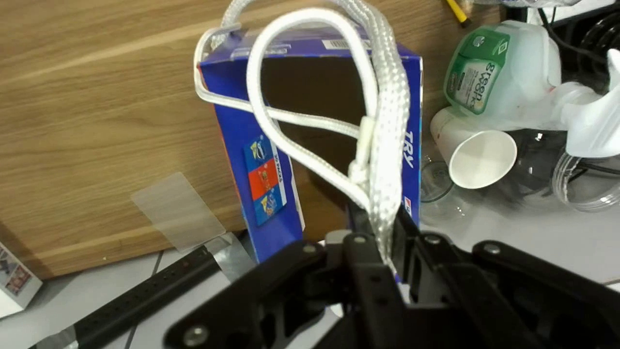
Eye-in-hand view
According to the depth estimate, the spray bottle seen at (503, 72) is 39.6cm from the camera.
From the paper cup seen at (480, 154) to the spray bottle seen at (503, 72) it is 11.3cm.
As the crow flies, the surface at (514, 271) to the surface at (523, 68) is 35.3cm.
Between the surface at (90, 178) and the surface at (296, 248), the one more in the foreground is the surface at (296, 248).
